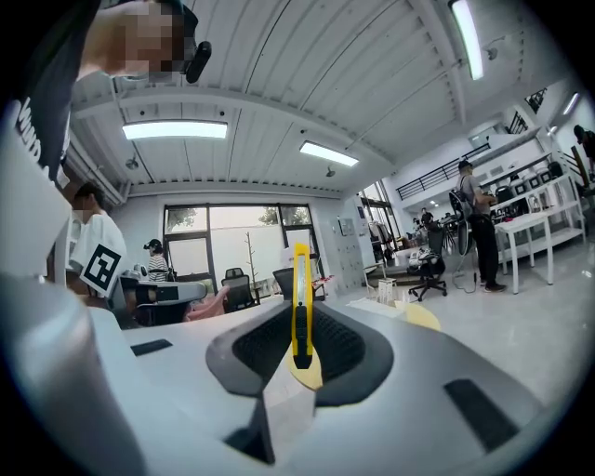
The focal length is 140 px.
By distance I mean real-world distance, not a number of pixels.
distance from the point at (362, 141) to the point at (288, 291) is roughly 9.2ft
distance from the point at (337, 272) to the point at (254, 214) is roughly 8.2ft
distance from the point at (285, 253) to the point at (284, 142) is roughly 6.6ft
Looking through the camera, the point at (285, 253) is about 9.1ft away.
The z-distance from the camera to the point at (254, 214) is 11.0ft.
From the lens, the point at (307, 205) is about 13.7ft away.
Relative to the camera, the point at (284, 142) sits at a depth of 6.8ft.
